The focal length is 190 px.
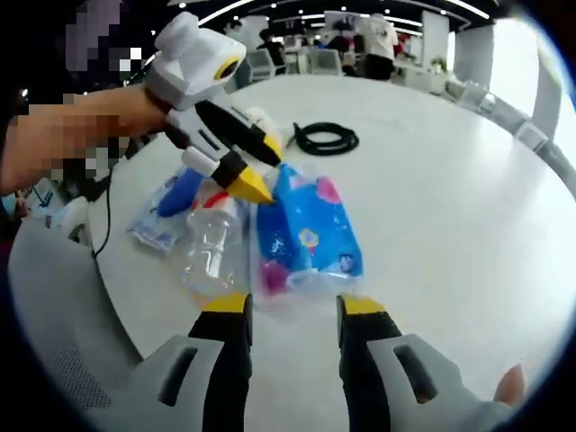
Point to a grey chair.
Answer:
[53, 297]

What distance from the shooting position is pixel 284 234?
0.162 m

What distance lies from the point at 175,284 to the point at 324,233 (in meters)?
0.168

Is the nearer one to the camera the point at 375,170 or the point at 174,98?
the point at 174,98

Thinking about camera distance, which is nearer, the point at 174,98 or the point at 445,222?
the point at 174,98

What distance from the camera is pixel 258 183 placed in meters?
0.174

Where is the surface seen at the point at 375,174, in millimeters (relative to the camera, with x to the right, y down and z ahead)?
(119, -55, 250)

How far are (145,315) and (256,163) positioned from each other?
0.270 metres

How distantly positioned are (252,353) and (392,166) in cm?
29.7

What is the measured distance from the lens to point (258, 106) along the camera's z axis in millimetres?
516

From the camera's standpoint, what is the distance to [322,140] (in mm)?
323

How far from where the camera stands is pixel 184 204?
235 millimetres

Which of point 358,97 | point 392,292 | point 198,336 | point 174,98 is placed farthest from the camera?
point 358,97

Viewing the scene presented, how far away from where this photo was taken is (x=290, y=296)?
0.156 m

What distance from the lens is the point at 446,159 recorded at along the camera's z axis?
0.860 feet

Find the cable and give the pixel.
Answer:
(326, 139)

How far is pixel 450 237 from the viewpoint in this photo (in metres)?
0.166

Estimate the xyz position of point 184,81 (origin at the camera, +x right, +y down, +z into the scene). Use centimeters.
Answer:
(-8.0, -9.6, 9.9)

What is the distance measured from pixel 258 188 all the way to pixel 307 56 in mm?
3923

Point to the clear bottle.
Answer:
(211, 251)
